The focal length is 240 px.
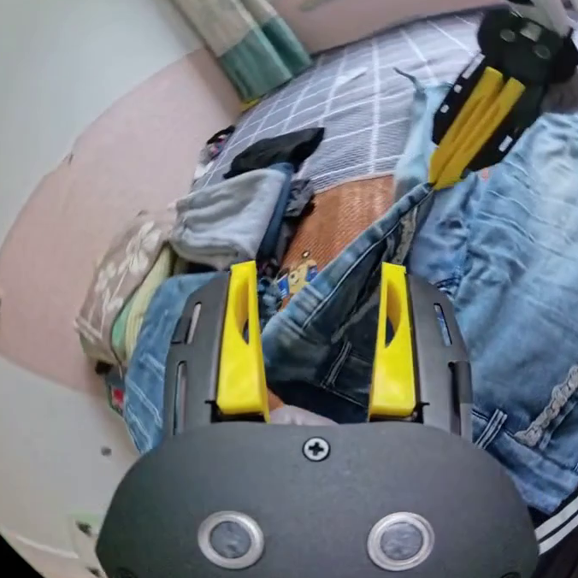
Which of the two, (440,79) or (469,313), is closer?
(469,313)

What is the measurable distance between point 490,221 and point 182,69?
2.799m

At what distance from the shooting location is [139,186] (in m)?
1.511

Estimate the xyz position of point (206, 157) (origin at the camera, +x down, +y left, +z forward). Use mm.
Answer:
(-1103, 745, 1837)

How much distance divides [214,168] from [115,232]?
2.795 ft

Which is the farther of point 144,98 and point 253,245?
point 144,98

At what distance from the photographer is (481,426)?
281 mm

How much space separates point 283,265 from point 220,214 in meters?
0.292

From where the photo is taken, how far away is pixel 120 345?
33.75 inches

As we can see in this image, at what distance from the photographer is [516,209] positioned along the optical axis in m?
0.368

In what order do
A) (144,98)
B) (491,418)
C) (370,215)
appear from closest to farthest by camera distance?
(491,418)
(370,215)
(144,98)

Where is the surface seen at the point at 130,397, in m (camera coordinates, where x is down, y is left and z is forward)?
(0.382, 0.559, 0.707)

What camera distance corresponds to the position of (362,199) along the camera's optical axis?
0.665 m

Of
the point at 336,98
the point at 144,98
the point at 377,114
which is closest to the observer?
the point at 377,114

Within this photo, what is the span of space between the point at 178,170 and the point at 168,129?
15.48 inches

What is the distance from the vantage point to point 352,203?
685 mm

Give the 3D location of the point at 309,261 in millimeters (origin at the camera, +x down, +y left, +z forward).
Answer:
(-80, -61, 697)

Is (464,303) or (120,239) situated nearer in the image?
(464,303)

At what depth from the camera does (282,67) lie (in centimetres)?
178.6

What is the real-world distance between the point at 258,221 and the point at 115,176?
1.458 meters

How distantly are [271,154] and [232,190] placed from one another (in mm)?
392

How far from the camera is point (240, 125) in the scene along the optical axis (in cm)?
192.4

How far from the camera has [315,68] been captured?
5.558 feet
